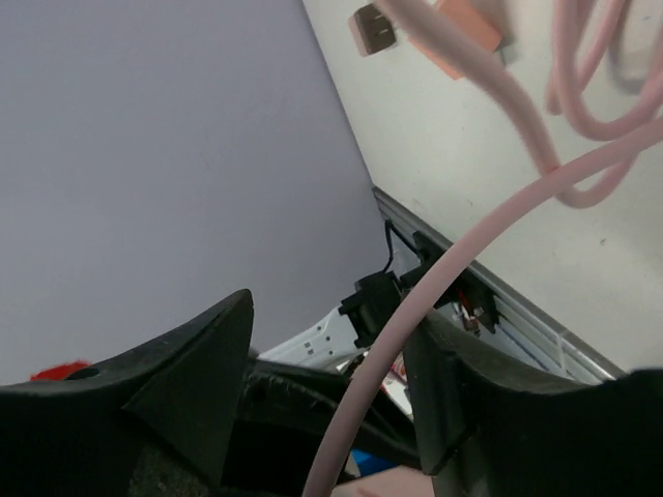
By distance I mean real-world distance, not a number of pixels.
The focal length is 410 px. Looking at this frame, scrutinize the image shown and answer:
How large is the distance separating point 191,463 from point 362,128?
2.150 feet

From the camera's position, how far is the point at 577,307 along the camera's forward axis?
0.996ft

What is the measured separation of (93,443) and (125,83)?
2.314 feet

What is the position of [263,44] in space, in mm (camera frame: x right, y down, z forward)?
(-123, -329, 656)

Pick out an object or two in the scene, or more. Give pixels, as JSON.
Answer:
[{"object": "pink cord", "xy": [388, 357]}]

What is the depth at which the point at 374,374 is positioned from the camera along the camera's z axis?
0.11 meters

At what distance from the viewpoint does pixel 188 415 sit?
0.09 metres

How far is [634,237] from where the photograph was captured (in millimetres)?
217

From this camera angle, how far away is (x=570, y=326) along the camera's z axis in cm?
32.7

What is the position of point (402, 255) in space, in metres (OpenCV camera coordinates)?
(0.119, 0.016, 0.771)

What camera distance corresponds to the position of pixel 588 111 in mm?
205

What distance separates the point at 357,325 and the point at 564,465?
0.47 metres

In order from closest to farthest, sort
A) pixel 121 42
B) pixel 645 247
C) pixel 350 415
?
pixel 350 415
pixel 645 247
pixel 121 42

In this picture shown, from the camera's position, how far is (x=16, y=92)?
599 mm

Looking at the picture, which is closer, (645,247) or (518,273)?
(645,247)

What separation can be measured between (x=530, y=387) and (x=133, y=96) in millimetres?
726

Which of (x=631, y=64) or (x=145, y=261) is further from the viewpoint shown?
(x=145, y=261)

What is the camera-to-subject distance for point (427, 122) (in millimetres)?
411
